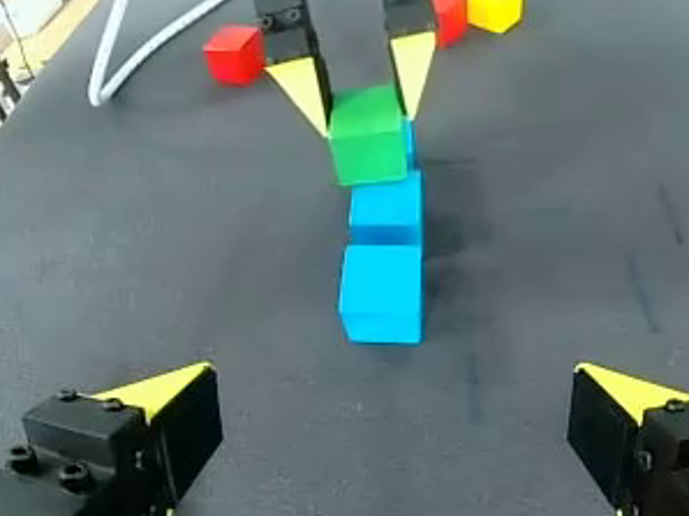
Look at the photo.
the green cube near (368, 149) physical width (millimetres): 30
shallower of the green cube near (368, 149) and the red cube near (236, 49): green cube
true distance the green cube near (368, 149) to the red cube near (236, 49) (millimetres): 158
